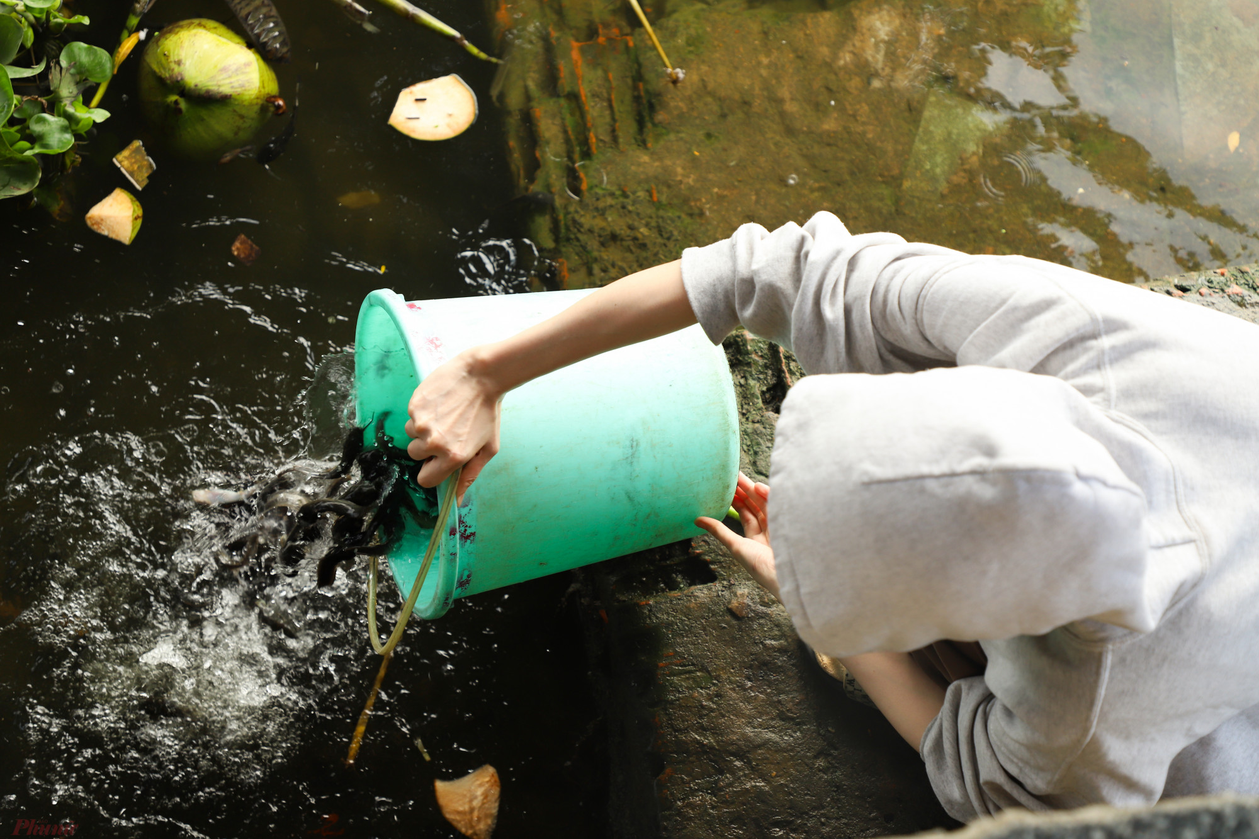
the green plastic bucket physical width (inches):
13.4
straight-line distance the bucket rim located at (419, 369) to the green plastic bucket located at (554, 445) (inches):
5.1
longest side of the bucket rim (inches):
11.0
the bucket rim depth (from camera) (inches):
28.2
